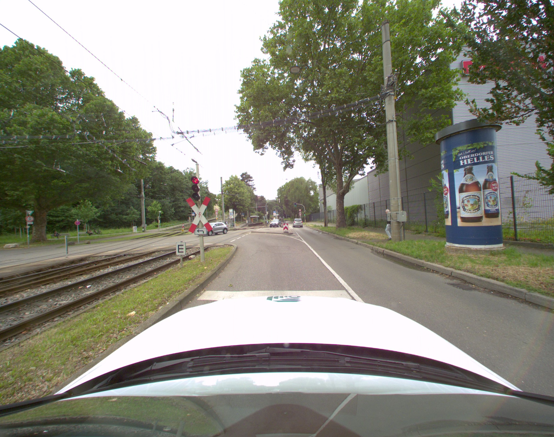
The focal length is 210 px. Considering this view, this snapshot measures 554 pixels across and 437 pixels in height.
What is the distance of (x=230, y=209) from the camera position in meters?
52.5

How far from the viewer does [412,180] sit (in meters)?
18.9

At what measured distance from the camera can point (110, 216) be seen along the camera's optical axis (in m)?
48.8

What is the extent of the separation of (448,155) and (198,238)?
21.6 meters

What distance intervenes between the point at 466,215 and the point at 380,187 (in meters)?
20.1

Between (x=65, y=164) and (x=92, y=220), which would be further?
(x=92, y=220)

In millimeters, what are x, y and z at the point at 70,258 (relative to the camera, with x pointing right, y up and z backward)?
(-11451, -2228, -11264)

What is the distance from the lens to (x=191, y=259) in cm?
811

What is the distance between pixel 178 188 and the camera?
66.6 metres

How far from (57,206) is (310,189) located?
201ft

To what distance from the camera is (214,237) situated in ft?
67.3

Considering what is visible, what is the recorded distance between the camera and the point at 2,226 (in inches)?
1401

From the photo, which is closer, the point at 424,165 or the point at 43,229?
the point at 424,165

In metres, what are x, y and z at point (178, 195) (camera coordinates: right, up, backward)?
(-32.14, 6.76, -65.01)

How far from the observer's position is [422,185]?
17562 millimetres

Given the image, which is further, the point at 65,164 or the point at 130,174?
the point at 130,174

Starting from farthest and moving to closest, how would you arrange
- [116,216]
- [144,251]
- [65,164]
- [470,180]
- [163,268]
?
[116,216] > [65,164] > [144,251] > [163,268] > [470,180]

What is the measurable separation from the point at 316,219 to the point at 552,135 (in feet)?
183

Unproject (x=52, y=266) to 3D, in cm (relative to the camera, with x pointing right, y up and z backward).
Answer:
(-1031, -220, -934)

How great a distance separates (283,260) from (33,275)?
912 centimetres

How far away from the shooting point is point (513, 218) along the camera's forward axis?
815cm

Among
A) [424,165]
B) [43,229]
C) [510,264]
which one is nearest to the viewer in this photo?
[510,264]

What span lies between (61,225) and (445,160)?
61291 millimetres
